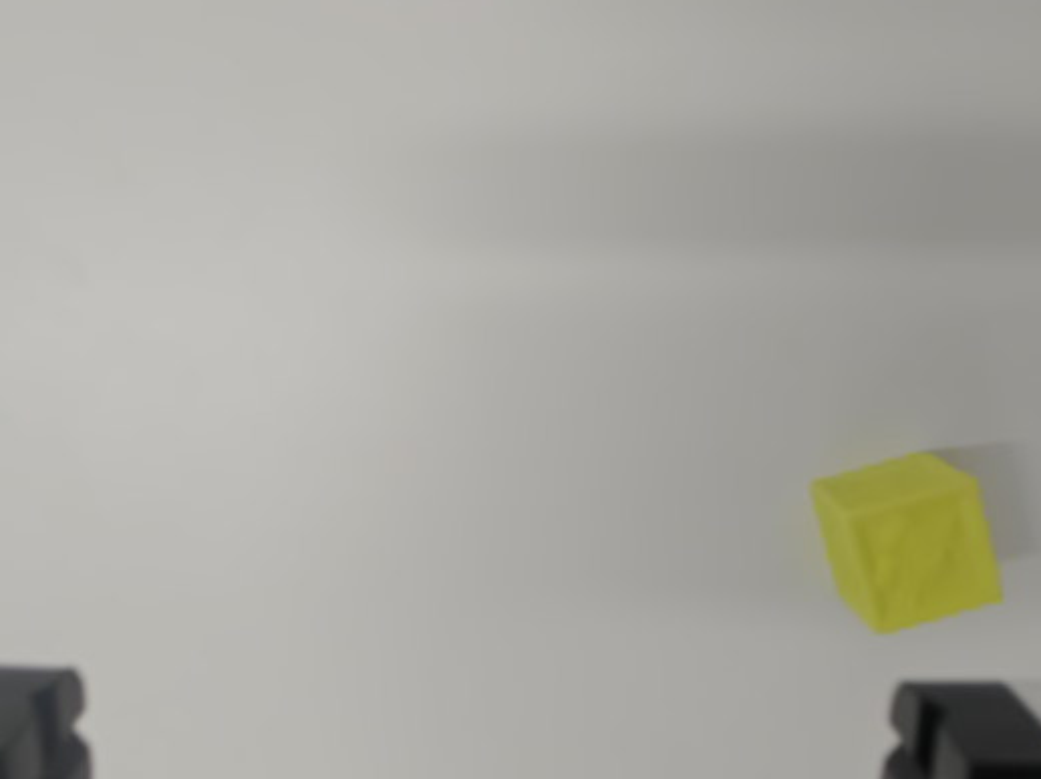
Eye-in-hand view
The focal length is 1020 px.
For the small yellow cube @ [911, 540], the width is 6.5 centimetres.
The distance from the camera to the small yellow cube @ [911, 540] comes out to 42.2 centimetres.
